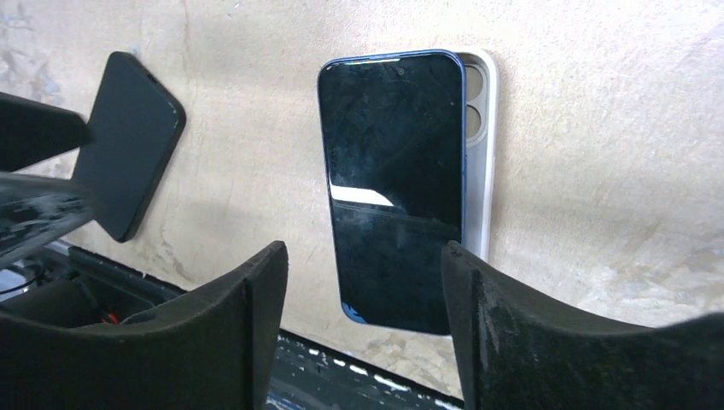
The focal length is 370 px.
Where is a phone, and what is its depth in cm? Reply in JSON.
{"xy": [390, 94], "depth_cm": 16.9}
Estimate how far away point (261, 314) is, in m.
0.112
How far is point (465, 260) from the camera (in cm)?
12.0
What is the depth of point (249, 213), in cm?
25.4
